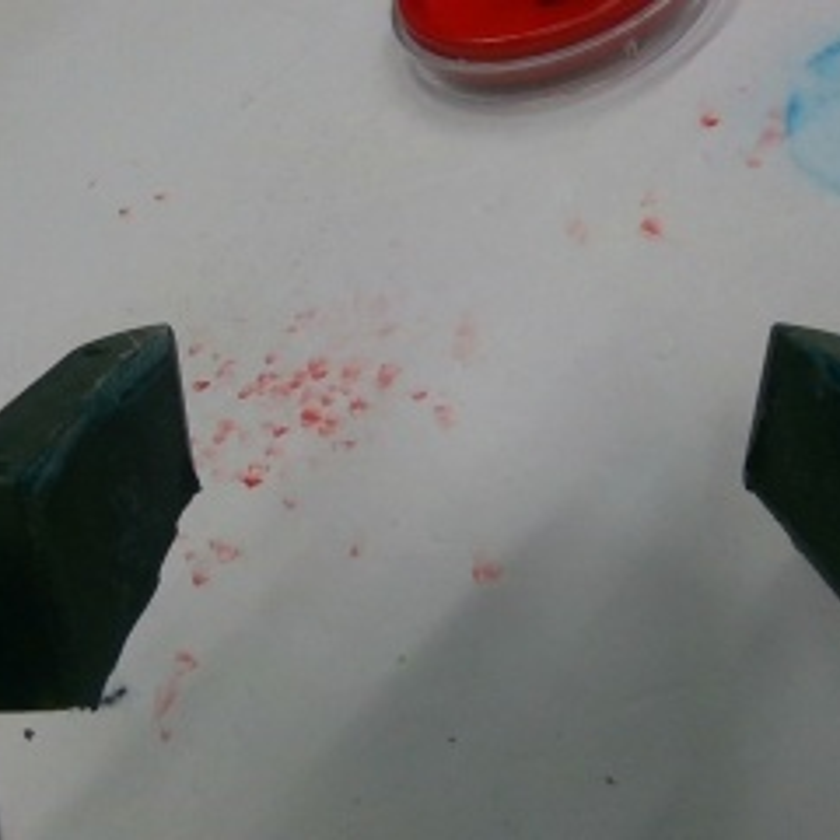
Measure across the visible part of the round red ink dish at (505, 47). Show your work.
True span ≈ 6.6 cm
Opposite edges: (407, 49), (691, 49)
Apparent span = 691 − 407 = 284 px
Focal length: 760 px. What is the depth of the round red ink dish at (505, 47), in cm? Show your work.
Depth = focal length × true span ÷ apparent span = 760 × 6.6 ÷ 284 = 17.7 cm
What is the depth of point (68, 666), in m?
0.07
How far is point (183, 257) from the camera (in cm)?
19.4
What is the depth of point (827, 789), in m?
0.09
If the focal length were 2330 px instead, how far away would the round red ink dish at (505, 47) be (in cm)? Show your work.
Depth = focal length × true span ÷ apparent span = 2330 × 6.6 ÷ 284 = 54.1 cm
